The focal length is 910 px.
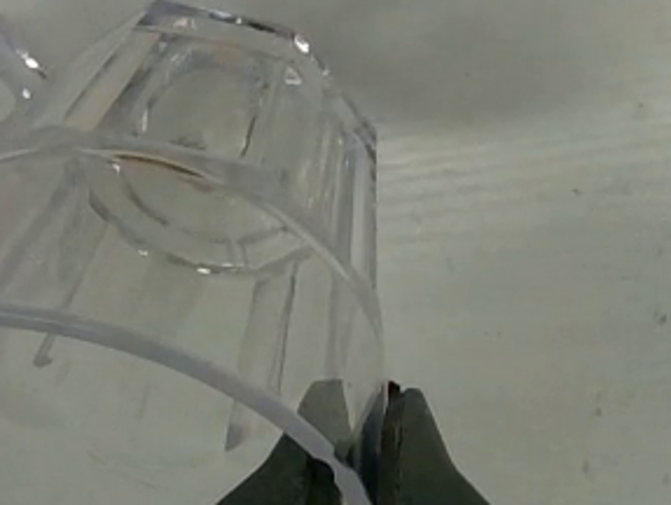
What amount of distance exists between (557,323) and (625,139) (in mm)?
58

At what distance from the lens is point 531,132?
0.24m

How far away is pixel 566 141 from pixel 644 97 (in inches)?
0.90

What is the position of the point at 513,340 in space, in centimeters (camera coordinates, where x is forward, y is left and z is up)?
(26.8, -5.3, -2.6)

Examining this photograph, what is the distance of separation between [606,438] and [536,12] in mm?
130

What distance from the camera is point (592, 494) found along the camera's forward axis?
28.2 cm

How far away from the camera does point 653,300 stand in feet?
0.82

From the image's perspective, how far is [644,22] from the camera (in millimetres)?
222

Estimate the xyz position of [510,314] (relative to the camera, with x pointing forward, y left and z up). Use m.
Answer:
(0.264, -0.052, -0.018)

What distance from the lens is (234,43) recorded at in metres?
0.25

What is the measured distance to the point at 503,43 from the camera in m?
0.23

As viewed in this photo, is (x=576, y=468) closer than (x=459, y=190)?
No

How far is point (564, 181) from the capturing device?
0.24 meters

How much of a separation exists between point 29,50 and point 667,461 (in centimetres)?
22.6

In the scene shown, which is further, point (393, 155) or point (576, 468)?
point (576, 468)

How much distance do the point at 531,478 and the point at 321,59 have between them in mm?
146

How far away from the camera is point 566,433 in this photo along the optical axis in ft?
0.91

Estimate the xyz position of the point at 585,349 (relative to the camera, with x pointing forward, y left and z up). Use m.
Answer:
(0.262, -0.074, -0.029)

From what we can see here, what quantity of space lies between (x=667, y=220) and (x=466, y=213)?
0.06 m

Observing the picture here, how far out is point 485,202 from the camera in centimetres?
25.3

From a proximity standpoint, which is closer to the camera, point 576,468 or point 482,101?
point 482,101
